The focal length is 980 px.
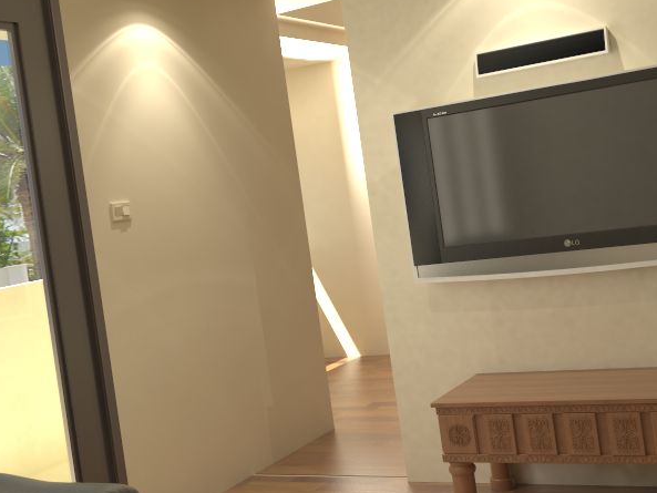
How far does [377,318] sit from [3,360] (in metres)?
4.74

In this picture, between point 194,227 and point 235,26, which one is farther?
point 235,26

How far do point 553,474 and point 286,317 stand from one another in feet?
6.01

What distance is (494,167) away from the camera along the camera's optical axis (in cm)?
411

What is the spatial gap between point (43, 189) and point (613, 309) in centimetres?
239

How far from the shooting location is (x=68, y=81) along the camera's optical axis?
13.7ft

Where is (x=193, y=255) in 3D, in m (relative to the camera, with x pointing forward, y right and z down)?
(4.82, -0.66, 0.04)

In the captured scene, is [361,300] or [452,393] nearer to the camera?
[452,393]

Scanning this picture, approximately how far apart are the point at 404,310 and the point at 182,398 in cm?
113

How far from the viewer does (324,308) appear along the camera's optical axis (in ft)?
27.8

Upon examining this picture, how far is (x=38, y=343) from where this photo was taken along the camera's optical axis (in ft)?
13.0

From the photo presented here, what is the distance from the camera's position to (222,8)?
17.2ft

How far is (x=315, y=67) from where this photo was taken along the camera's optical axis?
27.1 feet

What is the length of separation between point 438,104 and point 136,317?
1635 mm

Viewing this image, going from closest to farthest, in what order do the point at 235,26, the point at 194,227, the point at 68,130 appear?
the point at 68,130
the point at 194,227
the point at 235,26

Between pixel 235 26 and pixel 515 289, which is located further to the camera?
pixel 235 26

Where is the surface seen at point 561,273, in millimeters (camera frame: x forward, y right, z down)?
(4036, 953, 108)

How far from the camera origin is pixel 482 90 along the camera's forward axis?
13.8ft

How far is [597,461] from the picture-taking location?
3.62 metres

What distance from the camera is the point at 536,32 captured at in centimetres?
408

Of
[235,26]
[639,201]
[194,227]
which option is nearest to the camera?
[639,201]

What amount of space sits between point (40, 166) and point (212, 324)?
1288 mm

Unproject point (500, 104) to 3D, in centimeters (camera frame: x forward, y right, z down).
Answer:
(407, 71, -59)
